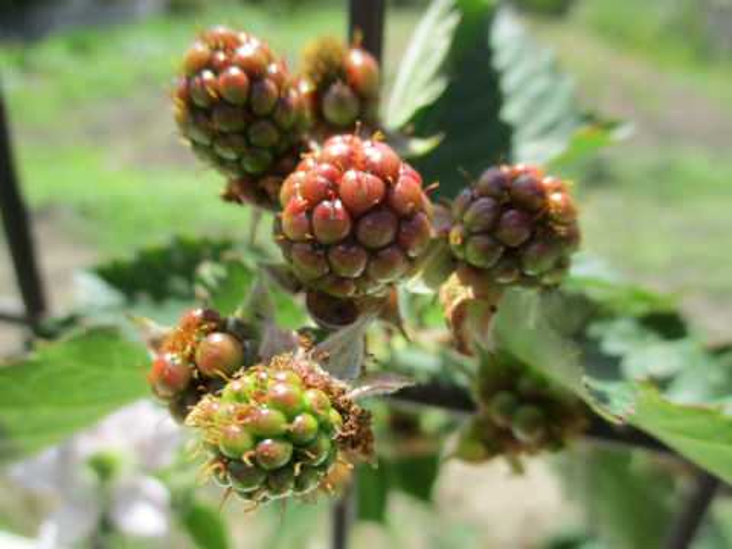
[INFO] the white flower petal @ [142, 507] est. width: 0.011 m.
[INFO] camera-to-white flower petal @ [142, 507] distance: 0.194 m.
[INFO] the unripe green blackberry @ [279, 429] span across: 0.015 m.
